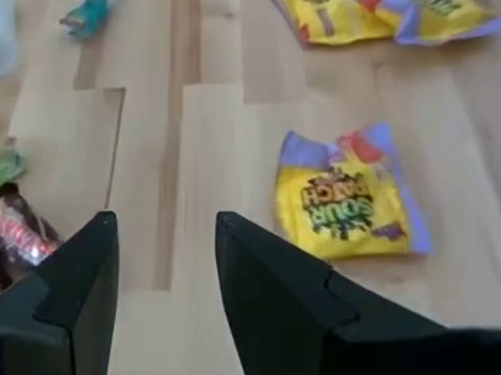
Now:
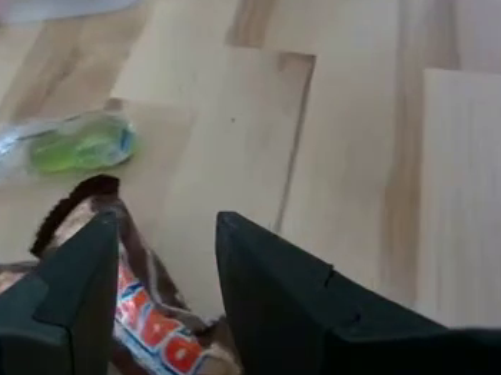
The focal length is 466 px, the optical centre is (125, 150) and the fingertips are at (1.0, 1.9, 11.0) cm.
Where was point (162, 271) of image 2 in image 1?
[47, 225]
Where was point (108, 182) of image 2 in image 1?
[11, 186]
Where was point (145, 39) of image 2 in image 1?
[23, 94]
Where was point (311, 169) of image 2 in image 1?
[124, 160]
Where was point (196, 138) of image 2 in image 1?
[59, 152]
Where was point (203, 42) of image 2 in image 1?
[59, 90]
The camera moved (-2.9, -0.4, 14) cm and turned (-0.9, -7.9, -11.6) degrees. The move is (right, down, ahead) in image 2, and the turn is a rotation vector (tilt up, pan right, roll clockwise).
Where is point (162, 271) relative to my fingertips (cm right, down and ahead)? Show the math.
Same point in image 1: (47, 225)
Lens distortion: small
Corrected for the turn = (47, 225) rotated by (0.9, 7.9, 11.6) degrees = (99, 206)
Disparity in y = 206 - 271 = -65 px
Pixels from centre = 206 - 150 = 56 px
Depth = (focal length * move down - pixels from centre * move ahead) / disparity = (466 * (-0.4) - 56 * 14) / (-65) = (-186.4 - 784) / (-65) = -970.4 / (-65) = 14.9 cm
Right of the camera = (x - centre x) * depth / focal length = (162 - 125) * 14.9 / 466 = 1.2 cm
Down from the camera = (y - centre y) * depth / focal length = (271 - 150) * 14.9 / 466 = 3.9 cm
From the fingertips = (right, down, depth) - fingertips = (1.2, 3.9, 14.9) - (1.0, 1.9, 11.0) = (0.2, 2.0, 3.9) cm
Would the fingertips close on that exact spot? no
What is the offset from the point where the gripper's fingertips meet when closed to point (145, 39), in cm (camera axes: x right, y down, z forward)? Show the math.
Same point in image 1: (23, 94)
Lens distortion: small
Corrected for the turn = (23, 94) rotated by (0.9, 7.9, 11.6) degrees = (102, 75)
Disparity in x = 102 - 145 = -43 px
Pixels from centre = 102 - 125 = -23 px
Depth = (focal length * move right - pixels from centre * move ahead) / disparity = (466 * (-2.9) - (-23) * 14) / (-43) = (-1351.4 - (-322)) / (-43) = -1029.4 / (-43) = 23.9 cm
Right of the camera = (x - centre x) * depth / focal length = (145 - 125) * 23.9 / 466 = 1.0 cm
Down from the camera = (y - centre y) * depth / focal length = (39 - 150) * 23.9 / 466 = -5.7 cm
From the fingertips = (right, down, depth) - fingertips = (1.0, -5.7, 23.9) - (1.0, 1.9, 11.0) = (0.0, -7.6, 12.9) cm
Would the fingertips close on that exact spot? no
